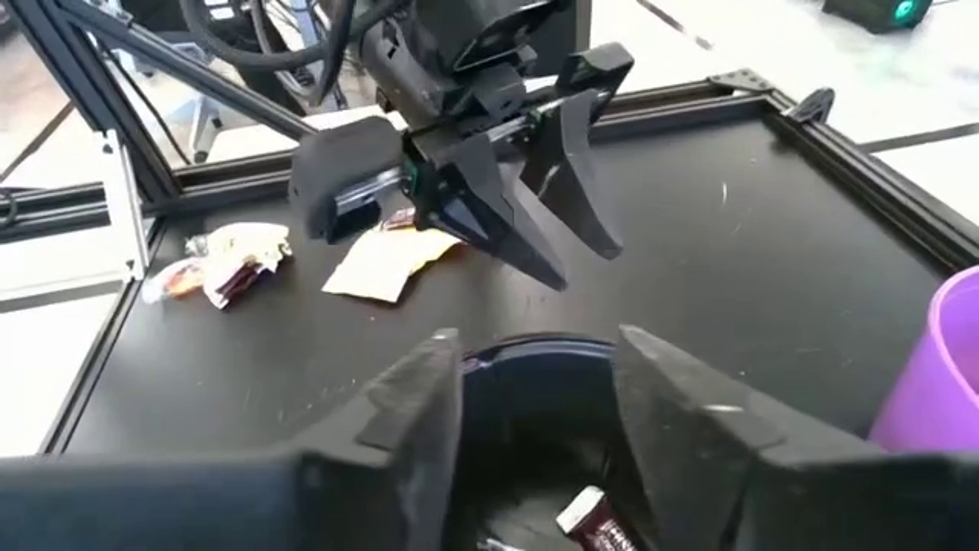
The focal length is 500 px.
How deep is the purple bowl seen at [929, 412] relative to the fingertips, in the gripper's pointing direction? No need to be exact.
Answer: 11 centimeters
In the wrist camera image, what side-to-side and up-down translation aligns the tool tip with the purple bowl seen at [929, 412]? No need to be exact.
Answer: 21 centimeters to the right, 9 centimeters down
